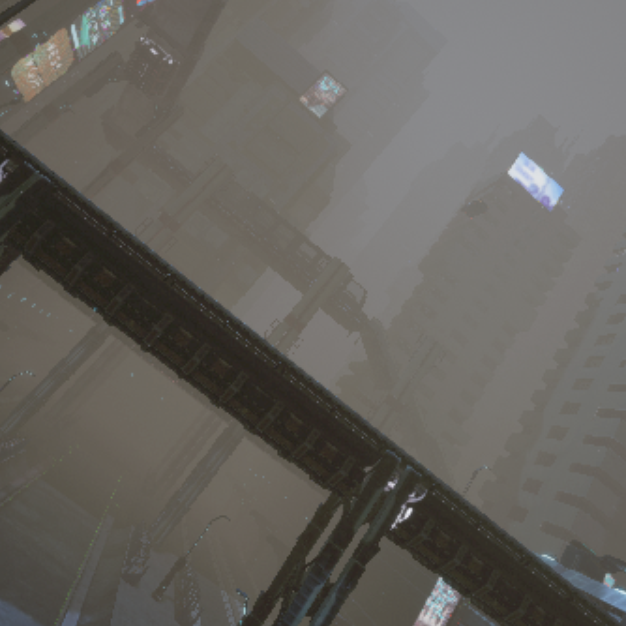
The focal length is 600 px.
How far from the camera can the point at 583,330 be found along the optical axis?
69660mm

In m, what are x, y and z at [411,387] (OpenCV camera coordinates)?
(11.17, 7.74, 67.24)

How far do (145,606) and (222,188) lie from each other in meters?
41.3

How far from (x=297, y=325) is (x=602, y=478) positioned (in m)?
33.1

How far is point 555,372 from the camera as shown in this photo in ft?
229

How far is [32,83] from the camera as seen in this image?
6231cm

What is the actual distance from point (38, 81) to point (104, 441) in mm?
44486

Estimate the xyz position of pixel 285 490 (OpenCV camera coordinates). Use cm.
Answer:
(-266, 2135, 8100)

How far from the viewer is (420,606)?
38277 millimetres

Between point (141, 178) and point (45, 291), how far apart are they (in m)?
19.4

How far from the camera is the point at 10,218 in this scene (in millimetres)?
17629

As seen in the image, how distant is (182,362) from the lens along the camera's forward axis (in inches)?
714

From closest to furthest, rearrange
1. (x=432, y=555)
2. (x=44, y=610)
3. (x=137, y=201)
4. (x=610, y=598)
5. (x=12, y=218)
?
(x=12, y=218) → (x=432, y=555) → (x=610, y=598) → (x=44, y=610) → (x=137, y=201)

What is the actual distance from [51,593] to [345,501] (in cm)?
2180

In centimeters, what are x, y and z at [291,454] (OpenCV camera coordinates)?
(-47, 394, 1863)

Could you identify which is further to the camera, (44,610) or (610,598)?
(44,610)

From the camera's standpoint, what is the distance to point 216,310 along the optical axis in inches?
730

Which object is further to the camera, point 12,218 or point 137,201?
point 137,201

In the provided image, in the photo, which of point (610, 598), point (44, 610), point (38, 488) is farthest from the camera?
point (38, 488)

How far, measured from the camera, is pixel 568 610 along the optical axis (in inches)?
765

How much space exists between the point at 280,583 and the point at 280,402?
644cm

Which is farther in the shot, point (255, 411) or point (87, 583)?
point (87, 583)

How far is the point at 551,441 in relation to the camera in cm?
6198
